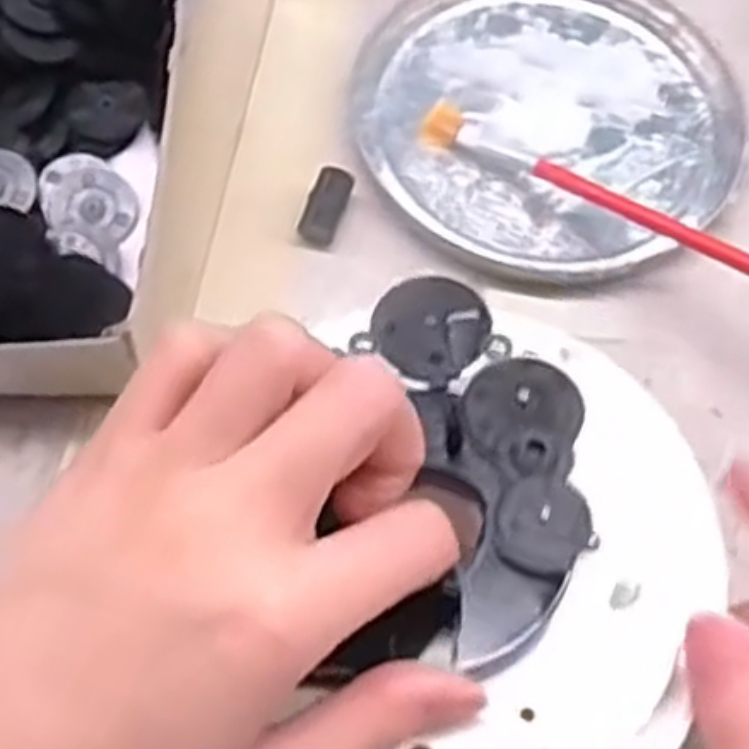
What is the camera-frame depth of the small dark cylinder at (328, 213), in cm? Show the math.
Edge pixels: (340, 167), (310, 249)
Actual span across the line of sight ~ 2.7 cm
Apparent span = sqrt((340 - 310)**2 + (249 - 167)**2) = 87 px
Focal length ~ 1090 px
Distance = focal length * actual span / apparent span = 1090 * 2.7 / 87 = 33.8 cm
